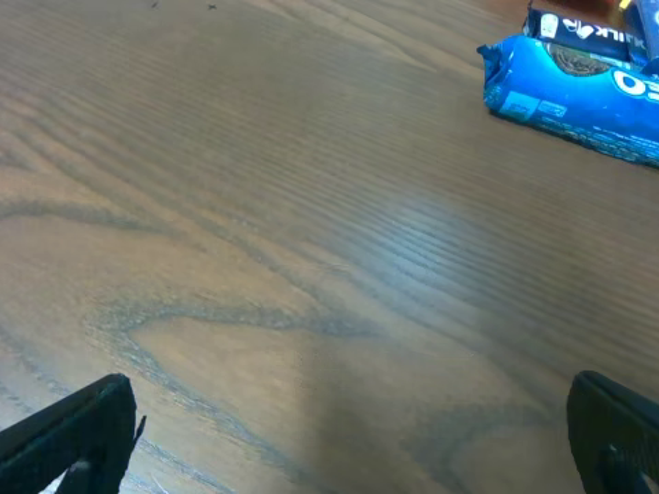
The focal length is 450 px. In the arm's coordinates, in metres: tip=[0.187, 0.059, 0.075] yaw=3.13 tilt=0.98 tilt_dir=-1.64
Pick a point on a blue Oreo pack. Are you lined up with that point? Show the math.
Blue Oreo pack: pixel (655, 125)
Spot straight below the gripper: (326, 457)
Error right in the image: about 0.171 m
Error up in the image: about 0.160 m
Image right, in the arm's axes = (cos(yaw), sin(yaw)) = (cos(3.13), sin(3.13)) = (-1.000, 0.012)
Image up, in the arm's axes = (-sin(yaw), cos(yaw)) = (-0.012, -1.000)
Move = error right * image right + error up * image up = 0.171 * (-1.000, 0.012) + 0.160 * (-0.012, -1.000) = (-0.173, -0.158) m
New position = tip + move = (0.187, 0.059) + (-0.173, -0.158) = (0.014, -0.099) m
Length of the move = sqrt((-0.173)^2 + (-0.158)^2) = 0.234 m
Lined up (within 0.02 m)? 0.234 >= 0.02, so no
